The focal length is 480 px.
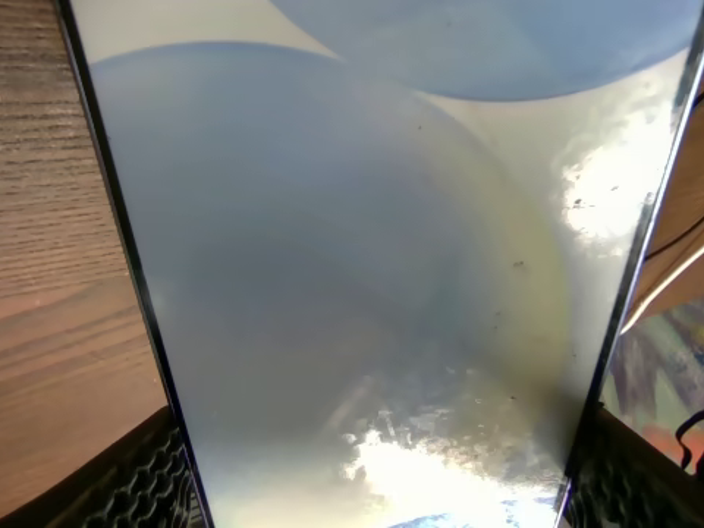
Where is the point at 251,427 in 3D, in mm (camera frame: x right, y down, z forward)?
(-18, 29, 86)

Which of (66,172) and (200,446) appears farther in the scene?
(66,172)

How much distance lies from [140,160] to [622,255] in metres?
0.069

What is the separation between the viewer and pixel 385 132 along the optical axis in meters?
0.063

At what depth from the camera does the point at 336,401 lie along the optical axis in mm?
84

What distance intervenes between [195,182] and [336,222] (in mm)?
20

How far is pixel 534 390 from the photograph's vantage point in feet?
0.266

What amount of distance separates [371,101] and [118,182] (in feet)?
0.118

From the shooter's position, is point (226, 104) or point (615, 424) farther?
point (615, 424)

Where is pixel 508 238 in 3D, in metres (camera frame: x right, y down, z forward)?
(0.023, -0.004, 0.068)

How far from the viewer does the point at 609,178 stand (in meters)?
0.063

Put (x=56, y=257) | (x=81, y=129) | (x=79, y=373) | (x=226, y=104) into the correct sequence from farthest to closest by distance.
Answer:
(x=79, y=373), (x=56, y=257), (x=81, y=129), (x=226, y=104)

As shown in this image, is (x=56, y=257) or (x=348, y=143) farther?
(x=56, y=257)

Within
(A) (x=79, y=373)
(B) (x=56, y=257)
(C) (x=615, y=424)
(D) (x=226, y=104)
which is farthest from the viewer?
(A) (x=79, y=373)

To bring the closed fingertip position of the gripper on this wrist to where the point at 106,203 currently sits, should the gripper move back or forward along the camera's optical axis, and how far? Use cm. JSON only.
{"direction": "forward", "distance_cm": 7.0}

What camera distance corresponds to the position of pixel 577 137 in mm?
61

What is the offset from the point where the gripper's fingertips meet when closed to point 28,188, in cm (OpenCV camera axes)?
(-10.2, -5.8, 5.5)

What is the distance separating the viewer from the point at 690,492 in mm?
62

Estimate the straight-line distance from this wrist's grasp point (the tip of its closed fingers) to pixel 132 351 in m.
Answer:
0.168

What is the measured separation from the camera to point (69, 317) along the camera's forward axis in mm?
195

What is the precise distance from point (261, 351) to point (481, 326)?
0.036m

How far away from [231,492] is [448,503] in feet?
0.144

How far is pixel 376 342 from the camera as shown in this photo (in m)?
0.078

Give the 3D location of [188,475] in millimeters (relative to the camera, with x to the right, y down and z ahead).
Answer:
(-32, 42, 94)

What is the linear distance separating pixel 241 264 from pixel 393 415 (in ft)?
0.126

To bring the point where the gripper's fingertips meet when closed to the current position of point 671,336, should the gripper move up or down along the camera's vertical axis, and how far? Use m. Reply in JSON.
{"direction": "down", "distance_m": 0.102}

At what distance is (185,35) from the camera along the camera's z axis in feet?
0.187
